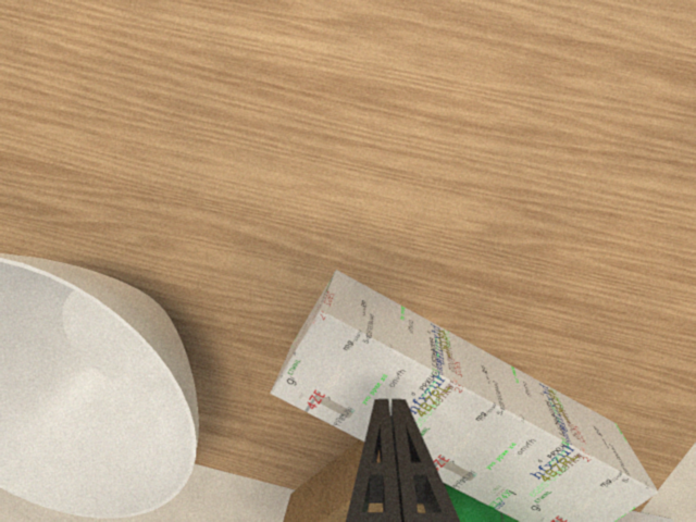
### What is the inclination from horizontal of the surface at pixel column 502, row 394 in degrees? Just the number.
90

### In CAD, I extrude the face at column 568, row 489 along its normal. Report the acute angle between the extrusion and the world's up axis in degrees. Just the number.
0

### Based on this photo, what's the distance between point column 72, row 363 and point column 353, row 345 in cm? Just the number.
17

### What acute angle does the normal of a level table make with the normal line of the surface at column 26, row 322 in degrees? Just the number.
50

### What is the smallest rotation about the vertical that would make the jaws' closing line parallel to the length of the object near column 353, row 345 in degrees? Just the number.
29

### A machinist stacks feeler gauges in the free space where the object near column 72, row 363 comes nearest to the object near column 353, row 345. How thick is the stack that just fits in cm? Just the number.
3

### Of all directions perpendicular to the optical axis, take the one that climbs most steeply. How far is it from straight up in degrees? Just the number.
65

